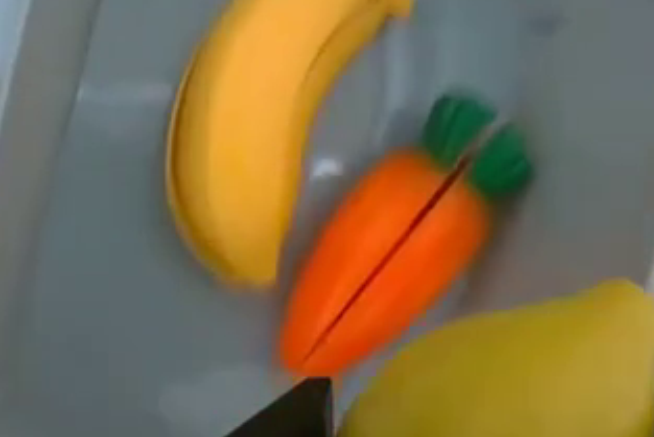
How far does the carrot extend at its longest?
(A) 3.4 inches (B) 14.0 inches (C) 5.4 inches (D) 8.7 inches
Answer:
(A) 3.4 inches
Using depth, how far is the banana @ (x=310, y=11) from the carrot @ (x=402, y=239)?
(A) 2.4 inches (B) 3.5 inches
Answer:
(A) 2.4 inches
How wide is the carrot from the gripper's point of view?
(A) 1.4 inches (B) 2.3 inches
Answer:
(A) 1.4 inches
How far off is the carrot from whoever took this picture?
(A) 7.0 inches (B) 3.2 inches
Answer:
(A) 7.0 inches
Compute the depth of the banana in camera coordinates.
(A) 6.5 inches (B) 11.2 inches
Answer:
(A) 6.5 inches
